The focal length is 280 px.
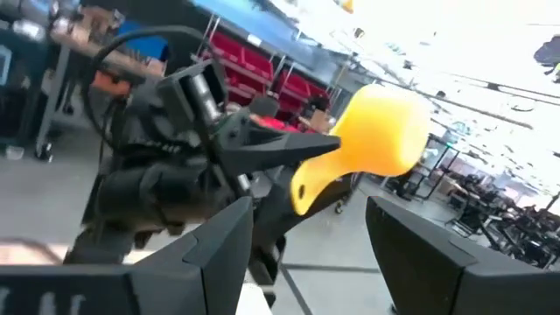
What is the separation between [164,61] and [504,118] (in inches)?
183.22

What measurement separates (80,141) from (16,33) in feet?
4.05

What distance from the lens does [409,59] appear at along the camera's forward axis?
4.86 meters

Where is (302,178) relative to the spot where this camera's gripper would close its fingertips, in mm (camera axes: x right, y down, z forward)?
(4, -6, 81)

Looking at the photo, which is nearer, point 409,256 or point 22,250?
point 409,256

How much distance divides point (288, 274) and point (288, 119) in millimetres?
3116

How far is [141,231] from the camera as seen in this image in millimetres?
252

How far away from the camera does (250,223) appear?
0.10 metres

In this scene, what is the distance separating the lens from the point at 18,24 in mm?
1792

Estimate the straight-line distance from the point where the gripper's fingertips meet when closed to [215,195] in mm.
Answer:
103

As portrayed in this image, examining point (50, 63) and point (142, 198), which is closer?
point (142, 198)

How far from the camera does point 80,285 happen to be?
0.117 feet

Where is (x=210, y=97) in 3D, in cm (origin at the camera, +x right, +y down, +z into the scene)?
(-4.8, -4.2, 19.3)

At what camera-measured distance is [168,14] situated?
12.847 feet

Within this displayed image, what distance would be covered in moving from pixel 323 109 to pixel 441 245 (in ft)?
14.96

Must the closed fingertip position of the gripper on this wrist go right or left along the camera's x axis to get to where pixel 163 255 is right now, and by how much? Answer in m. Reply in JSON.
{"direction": "left", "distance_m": 0.037}

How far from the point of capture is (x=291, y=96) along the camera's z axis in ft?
16.54

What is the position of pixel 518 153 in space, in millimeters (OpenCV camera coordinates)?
(3636, -92, 4304)

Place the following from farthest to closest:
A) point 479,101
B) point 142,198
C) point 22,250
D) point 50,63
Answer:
point 479,101
point 50,63
point 22,250
point 142,198

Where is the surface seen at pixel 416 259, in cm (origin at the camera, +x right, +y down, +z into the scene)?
(3.5, 2.6, 7.3)

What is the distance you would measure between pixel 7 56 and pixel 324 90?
4510 mm

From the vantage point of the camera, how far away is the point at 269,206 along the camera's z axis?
7.78 inches

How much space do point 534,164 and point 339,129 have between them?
17.738 feet

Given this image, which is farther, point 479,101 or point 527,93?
point 479,101

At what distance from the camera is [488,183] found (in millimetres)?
4646

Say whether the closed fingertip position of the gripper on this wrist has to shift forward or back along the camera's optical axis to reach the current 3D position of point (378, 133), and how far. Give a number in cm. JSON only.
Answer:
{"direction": "forward", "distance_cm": 7.2}

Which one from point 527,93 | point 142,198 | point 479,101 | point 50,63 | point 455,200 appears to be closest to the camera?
point 142,198
